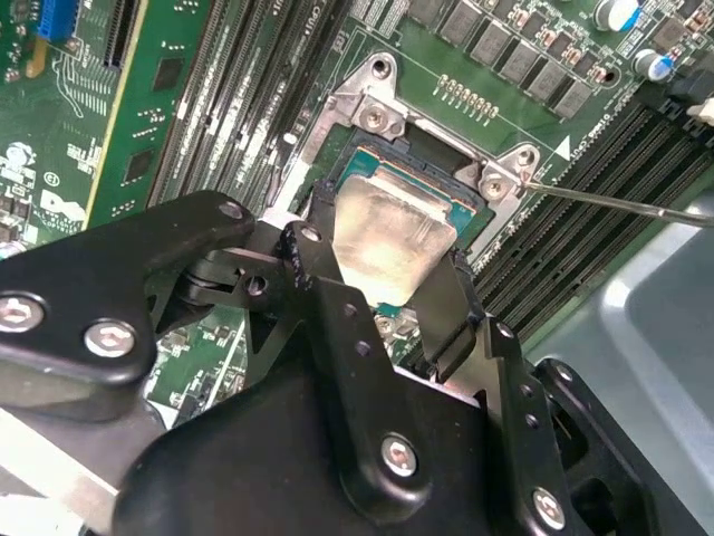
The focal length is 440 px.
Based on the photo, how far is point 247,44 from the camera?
0.127m

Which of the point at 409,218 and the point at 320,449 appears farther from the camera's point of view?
the point at 409,218

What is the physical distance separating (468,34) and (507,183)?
0.157 feet

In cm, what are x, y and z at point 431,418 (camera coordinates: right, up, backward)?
(1.4, -2.8, -8.2)

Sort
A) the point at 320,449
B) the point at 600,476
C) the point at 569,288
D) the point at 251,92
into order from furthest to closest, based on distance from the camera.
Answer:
the point at 569,288, the point at 251,92, the point at 600,476, the point at 320,449

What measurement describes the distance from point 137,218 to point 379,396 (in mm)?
57

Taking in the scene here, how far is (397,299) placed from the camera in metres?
0.160

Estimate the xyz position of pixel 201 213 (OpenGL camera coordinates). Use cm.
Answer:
(-3.4, 1.2, -9.8)

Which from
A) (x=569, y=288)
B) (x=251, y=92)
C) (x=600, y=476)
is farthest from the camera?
(x=569, y=288)

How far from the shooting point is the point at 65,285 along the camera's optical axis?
64mm

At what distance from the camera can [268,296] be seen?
10.6 centimetres

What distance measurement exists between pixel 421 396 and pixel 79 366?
0.058 m

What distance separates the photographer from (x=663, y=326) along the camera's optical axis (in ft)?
0.495

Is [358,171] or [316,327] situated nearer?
[316,327]

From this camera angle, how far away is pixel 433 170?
0.480 feet

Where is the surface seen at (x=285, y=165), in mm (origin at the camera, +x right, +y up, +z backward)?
(-23, 34, -148)

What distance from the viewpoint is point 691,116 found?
0.128 meters

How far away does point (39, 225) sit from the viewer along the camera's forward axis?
6.48 inches

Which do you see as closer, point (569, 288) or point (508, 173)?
point (508, 173)

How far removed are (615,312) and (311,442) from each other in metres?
0.150

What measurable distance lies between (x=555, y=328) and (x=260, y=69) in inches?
6.00

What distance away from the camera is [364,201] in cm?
13.9

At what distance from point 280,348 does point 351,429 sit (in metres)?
0.036
